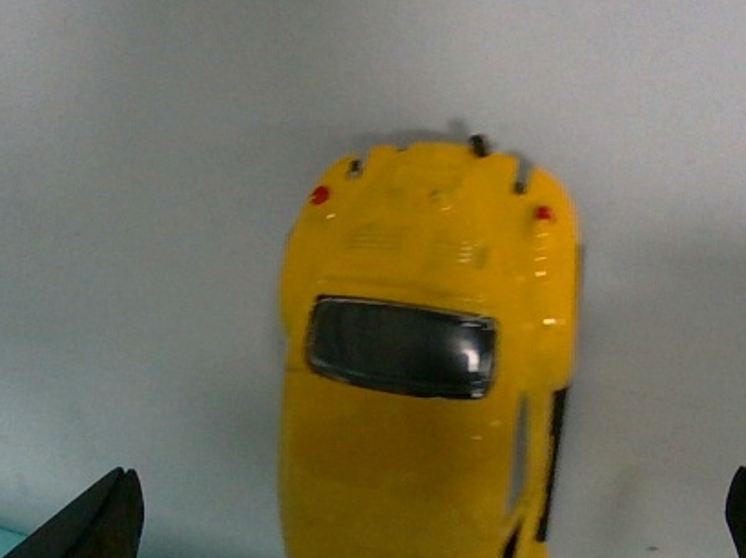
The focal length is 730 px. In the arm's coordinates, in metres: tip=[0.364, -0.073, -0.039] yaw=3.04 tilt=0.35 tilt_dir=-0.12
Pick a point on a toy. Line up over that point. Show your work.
Toy: pixel (433, 272)
Going straight down, the gripper lands at: (420, 473)
Gap right in the picture ≈ -0.002 m
Gap up in the picture ≈ 0.028 m
Picture right, in the arm's axes = (cos(yaw), sin(yaw)) = (cos(3.04), sin(3.04)) = (-0.995, 0.101)
Picture up, in the arm's axes = (-sin(yaw), cos(yaw)) = (-0.101, -0.995)
Move = gap right × picture right + gap up × picture up = -0.002 × (-0.995, 0.101) + 0.028 × (-0.101, -0.995) = (-0.001, -0.028) m
Target = tip + move = (0.364, -0.073) + (-0.001, -0.028) = (0.363, -0.101) m
Length of the move = √((-0.001)² + (-0.028)²) = 0.028 m
Lined up already (within 0.02 m)? 0.028 ≥ 0.02, so no
